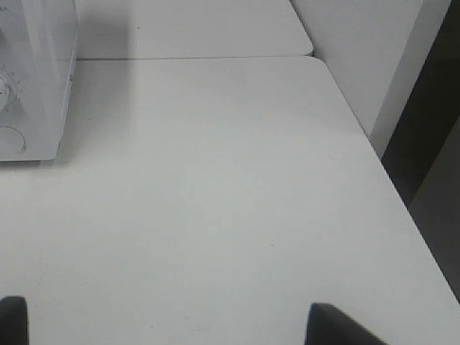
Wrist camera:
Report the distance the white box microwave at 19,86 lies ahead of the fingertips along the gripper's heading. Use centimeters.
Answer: approximately 35.4 centimeters
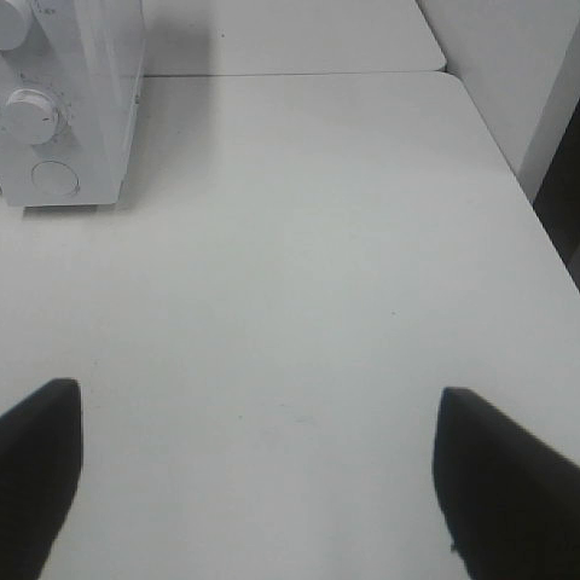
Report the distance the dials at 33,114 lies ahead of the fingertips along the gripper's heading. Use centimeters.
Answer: approximately 33.7 centimeters
